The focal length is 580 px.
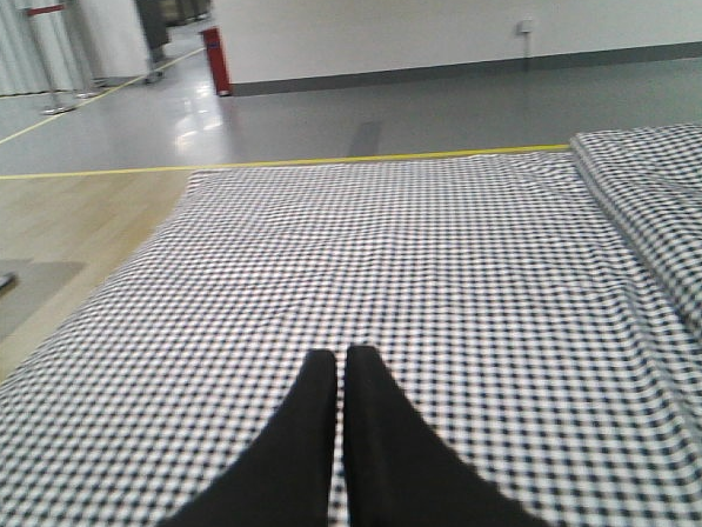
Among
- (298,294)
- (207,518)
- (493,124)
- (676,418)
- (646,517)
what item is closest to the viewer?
(207,518)

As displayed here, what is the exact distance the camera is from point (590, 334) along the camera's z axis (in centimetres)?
82.8

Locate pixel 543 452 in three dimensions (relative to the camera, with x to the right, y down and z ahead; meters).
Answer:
(0.214, 0.209, 0.664)

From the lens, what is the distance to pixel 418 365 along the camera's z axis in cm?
81.9

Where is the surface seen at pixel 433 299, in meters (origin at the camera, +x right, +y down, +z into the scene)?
(0.135, 0.059, 0.960)

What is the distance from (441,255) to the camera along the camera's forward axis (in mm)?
1082

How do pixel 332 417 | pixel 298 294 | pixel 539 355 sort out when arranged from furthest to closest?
pixel 298 294 → pixel 539 355 → pixel 332 417

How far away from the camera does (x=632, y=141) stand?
1296 millimetres

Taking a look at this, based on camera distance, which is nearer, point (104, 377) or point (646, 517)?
point (646, 517)

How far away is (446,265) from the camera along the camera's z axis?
105.3 cm

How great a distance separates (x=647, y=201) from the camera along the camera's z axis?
3.396 ft

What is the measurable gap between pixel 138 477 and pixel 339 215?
0.734 meters

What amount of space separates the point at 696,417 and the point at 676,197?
50.6 cm

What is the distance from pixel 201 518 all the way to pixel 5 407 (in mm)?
950

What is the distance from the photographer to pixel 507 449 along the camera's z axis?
673 millimetres

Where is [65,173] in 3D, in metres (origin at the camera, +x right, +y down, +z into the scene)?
(-1.754, -0.553, 3.556)

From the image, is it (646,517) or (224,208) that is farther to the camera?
(224,208)

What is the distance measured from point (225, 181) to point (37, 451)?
38.08 inches

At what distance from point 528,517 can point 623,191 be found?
45.90 inches

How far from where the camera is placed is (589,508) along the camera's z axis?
59.8 cm

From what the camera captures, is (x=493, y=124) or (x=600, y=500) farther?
(x=493, y=124)

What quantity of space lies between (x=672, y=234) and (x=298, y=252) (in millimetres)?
655

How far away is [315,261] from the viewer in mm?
1126
